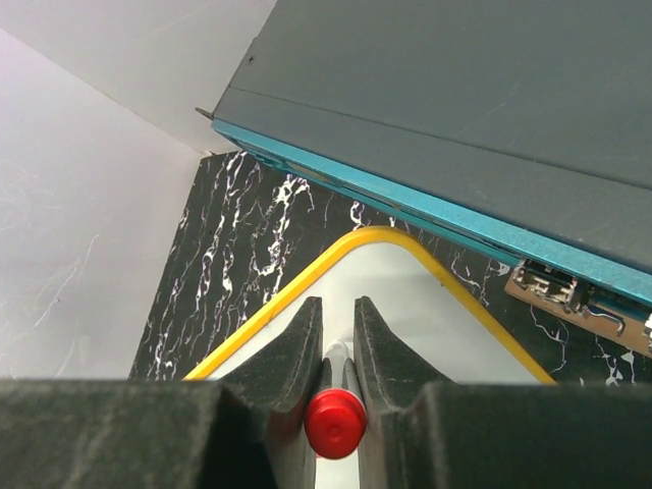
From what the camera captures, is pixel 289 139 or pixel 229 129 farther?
pixel 229 129

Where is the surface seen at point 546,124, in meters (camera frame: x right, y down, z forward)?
(0.051, -0.028, 0.100)

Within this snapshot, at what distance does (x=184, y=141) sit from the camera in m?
0.82

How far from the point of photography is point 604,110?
93 millimetres

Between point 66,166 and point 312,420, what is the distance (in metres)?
0.74

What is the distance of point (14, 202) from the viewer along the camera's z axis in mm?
640

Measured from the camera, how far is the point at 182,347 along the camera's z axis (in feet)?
2.16

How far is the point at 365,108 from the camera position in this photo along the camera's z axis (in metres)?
0.14

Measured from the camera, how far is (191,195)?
0.80 m

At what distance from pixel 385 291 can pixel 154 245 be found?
0.67 meters

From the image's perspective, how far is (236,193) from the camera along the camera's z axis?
0.72m

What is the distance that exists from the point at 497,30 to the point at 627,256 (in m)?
0.07

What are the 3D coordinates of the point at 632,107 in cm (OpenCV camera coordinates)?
(6.5, -2.9, 9.0)

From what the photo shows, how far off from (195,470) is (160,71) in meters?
0.68

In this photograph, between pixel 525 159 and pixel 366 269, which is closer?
pixel 525 159

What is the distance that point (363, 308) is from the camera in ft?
0.43

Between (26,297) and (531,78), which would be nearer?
(531,78)

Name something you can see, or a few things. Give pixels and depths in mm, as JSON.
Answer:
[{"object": "marker", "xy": [336, 424], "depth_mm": 83}]
